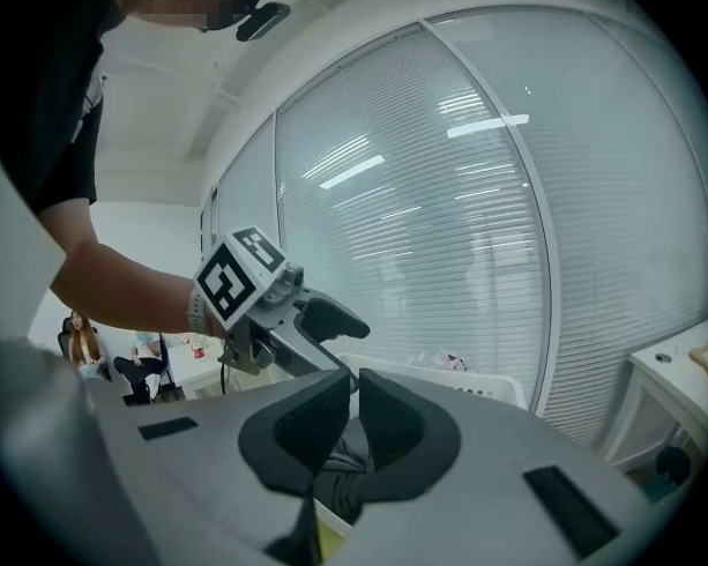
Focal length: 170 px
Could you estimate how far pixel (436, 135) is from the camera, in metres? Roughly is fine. 0.46 m
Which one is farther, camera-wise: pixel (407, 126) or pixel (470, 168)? pixel (407, 126)
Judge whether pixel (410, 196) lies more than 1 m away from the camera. no
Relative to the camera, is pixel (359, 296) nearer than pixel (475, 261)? no
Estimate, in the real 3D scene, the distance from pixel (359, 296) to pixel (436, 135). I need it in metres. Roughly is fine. 0.66 m
